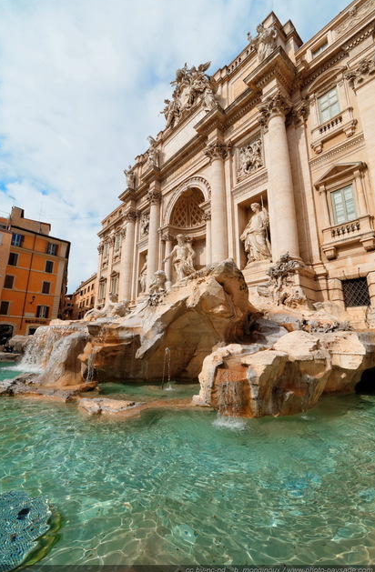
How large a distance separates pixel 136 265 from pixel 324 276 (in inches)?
553

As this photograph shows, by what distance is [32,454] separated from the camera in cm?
279

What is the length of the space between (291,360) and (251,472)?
1.87 metres

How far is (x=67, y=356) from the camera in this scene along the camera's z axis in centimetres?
666

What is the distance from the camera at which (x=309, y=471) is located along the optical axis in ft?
8.11

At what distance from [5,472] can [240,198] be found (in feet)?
43.3

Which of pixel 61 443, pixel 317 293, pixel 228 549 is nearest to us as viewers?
pixel 228 549

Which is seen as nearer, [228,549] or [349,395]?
[228,549]

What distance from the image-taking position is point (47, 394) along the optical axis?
5.14 meters

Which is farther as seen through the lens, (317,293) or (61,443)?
(317,293)

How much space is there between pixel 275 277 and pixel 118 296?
570 inches

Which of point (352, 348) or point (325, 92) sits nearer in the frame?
point (352, 348)

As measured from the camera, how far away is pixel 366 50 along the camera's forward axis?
10.2 meters

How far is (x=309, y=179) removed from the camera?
1128 cm

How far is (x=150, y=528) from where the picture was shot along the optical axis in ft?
5.91

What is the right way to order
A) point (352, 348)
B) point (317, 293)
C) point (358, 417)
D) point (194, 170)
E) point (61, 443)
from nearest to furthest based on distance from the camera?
point (61, 443) < point (358, 417) < point (352, 348) < point (317, 293) < point (194, 170)

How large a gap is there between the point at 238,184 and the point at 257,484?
1319 centimetres

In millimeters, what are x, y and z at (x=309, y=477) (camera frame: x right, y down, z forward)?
(1062, 1680, 2374)

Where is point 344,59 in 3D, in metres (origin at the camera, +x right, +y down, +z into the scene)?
(6.38, -9.22, 10.95)

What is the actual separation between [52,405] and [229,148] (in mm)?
14389

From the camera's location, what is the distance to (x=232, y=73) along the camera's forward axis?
15.3 meters

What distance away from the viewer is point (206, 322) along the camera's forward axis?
20.9 feet

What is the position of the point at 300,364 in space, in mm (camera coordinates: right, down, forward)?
(1667, 1151, 3984)
